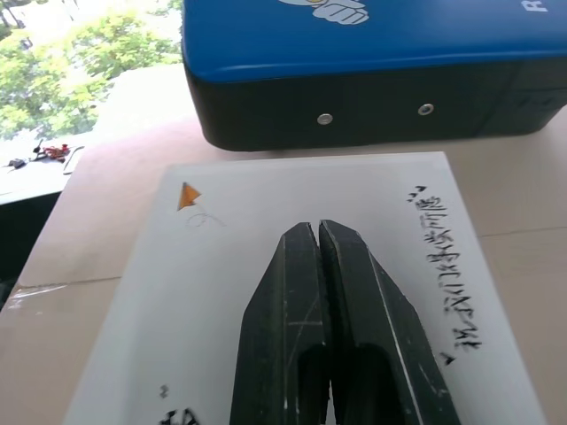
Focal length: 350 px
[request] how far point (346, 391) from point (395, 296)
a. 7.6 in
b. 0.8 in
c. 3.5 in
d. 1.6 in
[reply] b
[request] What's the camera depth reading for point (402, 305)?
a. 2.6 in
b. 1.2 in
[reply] a
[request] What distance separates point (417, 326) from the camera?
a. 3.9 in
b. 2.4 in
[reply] b
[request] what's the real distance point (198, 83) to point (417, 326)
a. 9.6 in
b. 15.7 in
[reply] a
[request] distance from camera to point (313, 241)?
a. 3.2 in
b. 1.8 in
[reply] a
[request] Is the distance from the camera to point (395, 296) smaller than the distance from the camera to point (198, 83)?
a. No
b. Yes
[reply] b
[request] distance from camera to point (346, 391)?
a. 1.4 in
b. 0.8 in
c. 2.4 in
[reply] c
